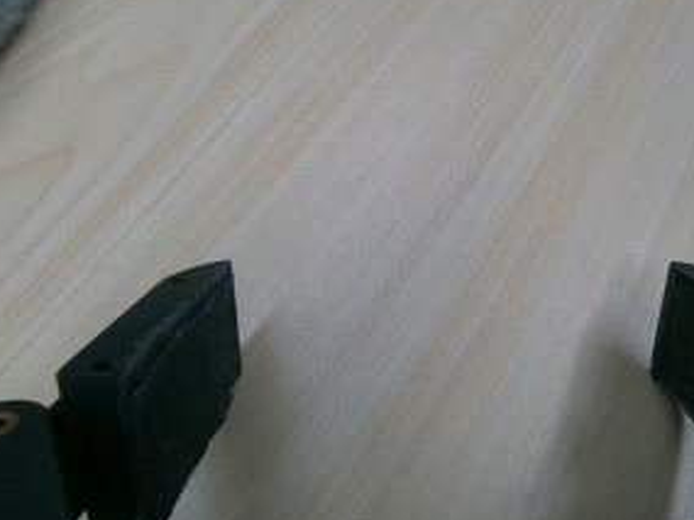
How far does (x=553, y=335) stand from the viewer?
0.105 meters

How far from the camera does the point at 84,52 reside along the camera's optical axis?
153mm

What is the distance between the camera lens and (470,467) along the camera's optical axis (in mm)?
96

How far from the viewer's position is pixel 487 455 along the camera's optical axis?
0.317 feet

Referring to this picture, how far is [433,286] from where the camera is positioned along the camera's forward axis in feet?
0.370

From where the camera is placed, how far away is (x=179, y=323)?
0.232ft

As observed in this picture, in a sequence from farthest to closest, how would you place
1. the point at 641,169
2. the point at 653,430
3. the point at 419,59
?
the point at 419,59 > the point at 641,169 > the point at 653,430

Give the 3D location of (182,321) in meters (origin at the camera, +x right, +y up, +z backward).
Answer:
(-0.021, -0.008, -0.071)

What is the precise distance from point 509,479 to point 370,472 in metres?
0.025

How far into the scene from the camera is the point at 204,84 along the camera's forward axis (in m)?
0.145

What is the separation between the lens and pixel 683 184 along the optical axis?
0.391ft

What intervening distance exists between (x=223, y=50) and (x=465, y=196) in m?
0.080

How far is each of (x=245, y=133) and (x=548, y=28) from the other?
91mm

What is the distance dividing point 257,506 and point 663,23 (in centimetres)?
16.3

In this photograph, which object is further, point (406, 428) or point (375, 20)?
point (375, 20)

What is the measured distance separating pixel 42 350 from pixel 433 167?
0.093 meters

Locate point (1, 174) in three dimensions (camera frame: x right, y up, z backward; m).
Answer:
(-0.082, 0.021, -0.135)

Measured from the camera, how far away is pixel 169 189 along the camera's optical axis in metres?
0.129

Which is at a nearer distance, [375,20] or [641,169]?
[641,169]

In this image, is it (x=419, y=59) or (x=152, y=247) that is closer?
(x=152, y=247)

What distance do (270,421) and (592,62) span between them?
0.124 metres

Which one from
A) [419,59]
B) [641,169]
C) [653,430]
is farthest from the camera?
[419,59]

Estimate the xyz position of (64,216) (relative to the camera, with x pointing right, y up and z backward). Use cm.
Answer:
(-6.4, 1.0, -12.8)
